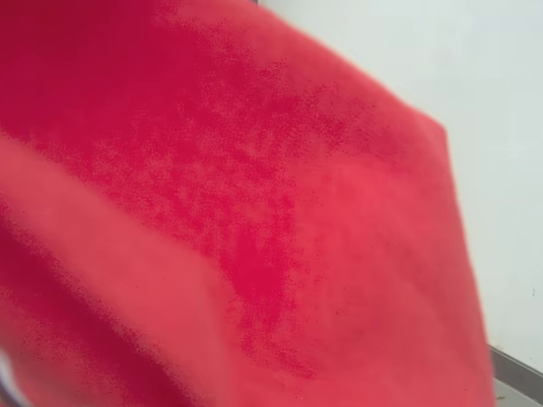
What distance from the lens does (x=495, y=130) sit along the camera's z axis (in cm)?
59.1

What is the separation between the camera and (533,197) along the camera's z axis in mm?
569

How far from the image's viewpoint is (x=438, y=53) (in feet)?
2.066

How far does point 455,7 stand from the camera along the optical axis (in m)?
0.593
